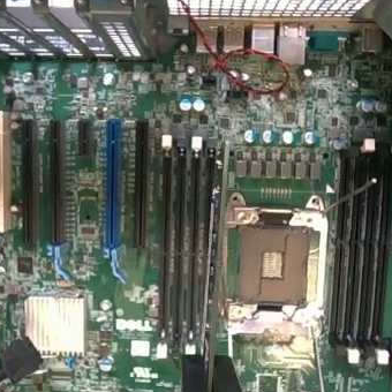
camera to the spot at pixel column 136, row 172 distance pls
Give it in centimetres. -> 32.3 cm.
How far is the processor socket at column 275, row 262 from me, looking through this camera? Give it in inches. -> 13.2 in.
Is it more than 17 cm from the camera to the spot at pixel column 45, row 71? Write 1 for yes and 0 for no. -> 1
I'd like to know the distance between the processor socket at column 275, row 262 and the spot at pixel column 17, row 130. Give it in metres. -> 0.211 m.
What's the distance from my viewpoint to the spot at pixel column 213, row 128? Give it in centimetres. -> 32.7 cm.
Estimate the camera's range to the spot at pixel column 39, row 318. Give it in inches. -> 12.9 in.
